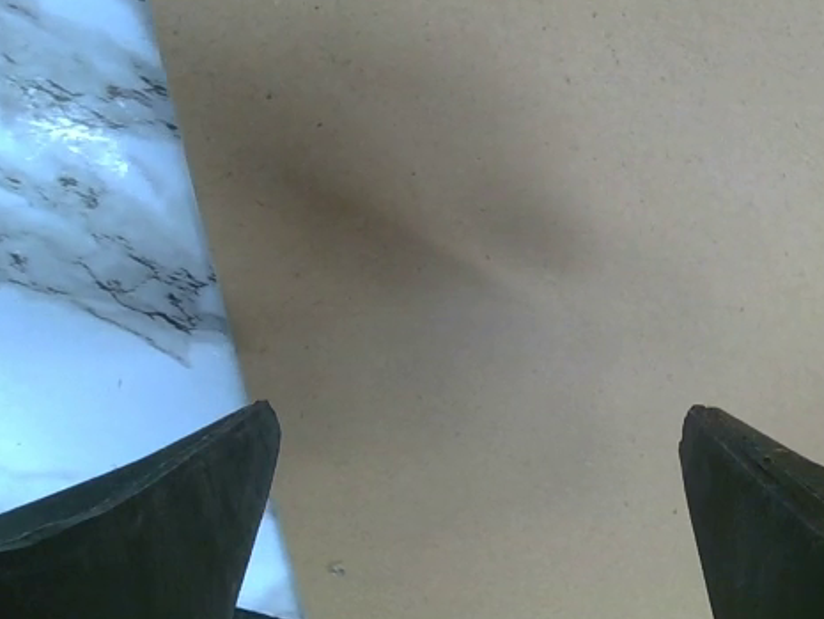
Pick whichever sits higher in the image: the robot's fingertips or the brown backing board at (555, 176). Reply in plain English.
In the image, the brown backing board at (555, 176) appears higher than the robot's fingertips.
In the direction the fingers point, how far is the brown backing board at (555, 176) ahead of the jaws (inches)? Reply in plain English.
Ignoring sideways offset, the brown backing board at (555, 176) is ahead of the fingertips along the approach axis by 2.4 inches.
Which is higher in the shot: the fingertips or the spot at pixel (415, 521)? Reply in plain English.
The fingertips are higher in the shot.
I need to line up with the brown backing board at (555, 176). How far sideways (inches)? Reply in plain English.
The TCP must translate sideways to align with the brown backing board at (555, 176), by 0.7 inches to the right.
